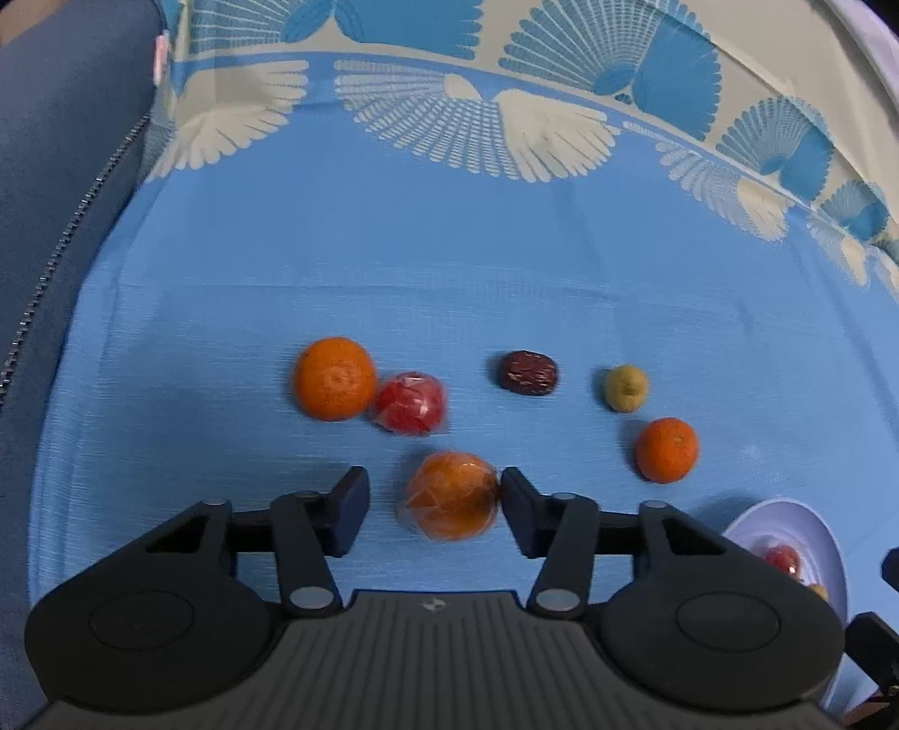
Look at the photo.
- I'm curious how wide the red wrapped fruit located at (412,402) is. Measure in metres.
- 0.031 m or so.
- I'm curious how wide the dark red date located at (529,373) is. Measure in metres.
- 0.023 m or so.
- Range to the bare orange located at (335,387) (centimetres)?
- It's roughly 17.2 cm from the lens.
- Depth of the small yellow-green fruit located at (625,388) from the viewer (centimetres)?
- The depth is 21.3 cm.
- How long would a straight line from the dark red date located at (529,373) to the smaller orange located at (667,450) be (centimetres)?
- Roughly 8.5 cm in a straight line.
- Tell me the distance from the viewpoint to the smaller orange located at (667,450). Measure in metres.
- About 0.192 m from the camera.
